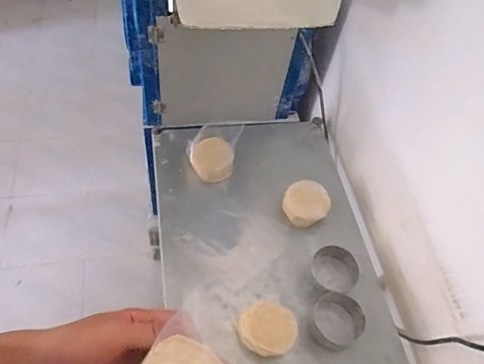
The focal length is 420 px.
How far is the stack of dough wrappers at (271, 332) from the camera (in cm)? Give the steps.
Edge pixels: (235, 329), (298, 329)
True span across the line of sight: about 10.0 cm
Span in pixels = 298 - 235 = 63 px
Depth = focal length * true span / span in pixels = 420 * 10.0 / 63 = 66.7 cm
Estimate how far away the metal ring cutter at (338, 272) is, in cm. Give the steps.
Edge pixels: (310, 269), (359, 269)
True span across the line of sight: about 8.6 cm
Span in pixels = 359 - 310 = 49 px
Depth = focal length * true span / span in pixels = 420 * 8.6 / 49 = 73.7 cm
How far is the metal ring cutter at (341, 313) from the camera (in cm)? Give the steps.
Edge pixels: (335, 291), (335, 351)
True span across the line of sight: about 9.8 cm
Span in pixels = 351 - 291 = 60 px
Depth = focal length * true span / span in pixels = 420 * 9.8 / 60 = 68.6 cm
